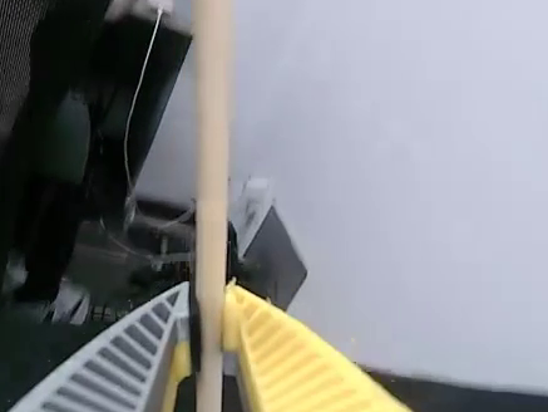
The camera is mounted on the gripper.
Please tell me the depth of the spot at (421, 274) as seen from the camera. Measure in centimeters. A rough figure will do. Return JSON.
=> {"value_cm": 103}
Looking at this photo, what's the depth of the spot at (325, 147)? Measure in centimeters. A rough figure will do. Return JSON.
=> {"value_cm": 136}
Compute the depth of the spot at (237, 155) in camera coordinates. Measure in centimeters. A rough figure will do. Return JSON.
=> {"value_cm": 175}
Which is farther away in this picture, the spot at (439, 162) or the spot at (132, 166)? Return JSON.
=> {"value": "spot at (132, 166)"}
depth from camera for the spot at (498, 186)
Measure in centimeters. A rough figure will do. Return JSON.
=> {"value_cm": 91}
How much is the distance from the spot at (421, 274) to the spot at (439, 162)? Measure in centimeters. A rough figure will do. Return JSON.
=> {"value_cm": 20}
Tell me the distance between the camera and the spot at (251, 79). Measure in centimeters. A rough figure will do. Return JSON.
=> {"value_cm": 169}
